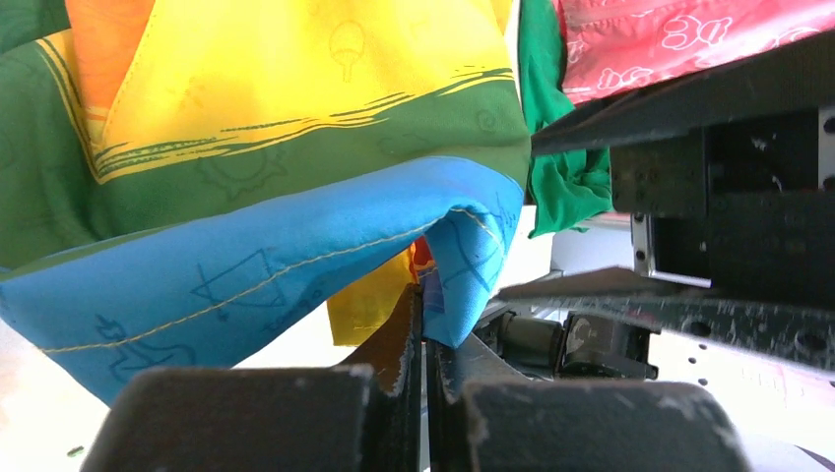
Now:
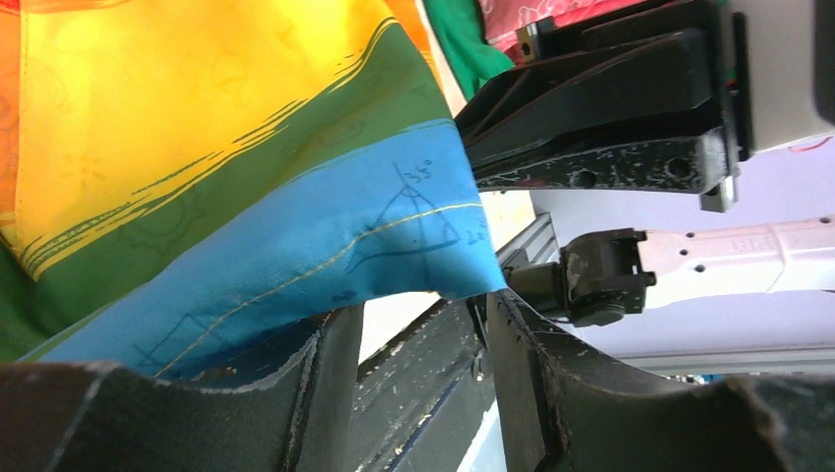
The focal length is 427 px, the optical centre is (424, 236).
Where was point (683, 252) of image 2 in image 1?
[692, 360]
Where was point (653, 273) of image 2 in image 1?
[656, 368]
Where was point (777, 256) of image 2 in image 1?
[782, 398]
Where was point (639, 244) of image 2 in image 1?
[651, 336]
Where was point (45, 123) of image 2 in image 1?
[169, 34]
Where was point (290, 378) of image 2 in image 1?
on the gripper
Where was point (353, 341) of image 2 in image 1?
moved
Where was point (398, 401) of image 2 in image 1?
hidden
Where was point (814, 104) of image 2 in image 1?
out of view
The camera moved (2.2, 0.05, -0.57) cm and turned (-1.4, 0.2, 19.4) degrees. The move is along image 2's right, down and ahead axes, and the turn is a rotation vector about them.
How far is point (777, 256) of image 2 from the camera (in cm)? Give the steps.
In image 1: (782, 398)
Lens distortion: small
With the camera's turn undone = (782, 398) rotated by (1.4, -0.2, -19.4) degrees = (809, 260)
Shift in x = 809 - 777 = 32 px
Pixels from centre = 809 - 424 = 385 px
Depth = (focal length * move right - pixels from centre * move ahead) / shift = (427 * 2.2 - 385 * (-0.57)) / 32 = (939.4 - (-219.45)) / 32 = 1158.85 / 32 = 36.2 cm
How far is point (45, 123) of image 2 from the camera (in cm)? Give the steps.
In image 1: (169, 34)
Lens distortion: small
With the camera's turn undone = (169, 34) rotated by (1.4, -0.2, -19.4) degrees = (110, 119)
Shift in x = 110 - 45 = 65 px
Pixels from centre = 110 - 424 = -314 px
Depth = (focal length * move right - pixels from centre * move ahead) / shift = (427 * 2.2 - (-314) * (-0.57)) / 65 = (939.4 - 178.98) / 65 = 760.42 / 65 = 11.7 cm
